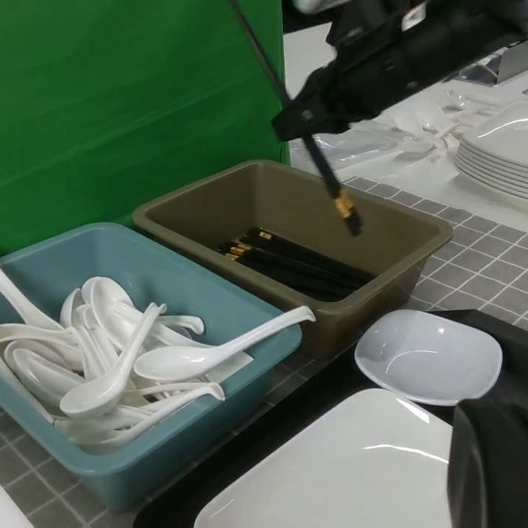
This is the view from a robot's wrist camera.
the small white dish near x=427, y=358 width: 132 millimeters.
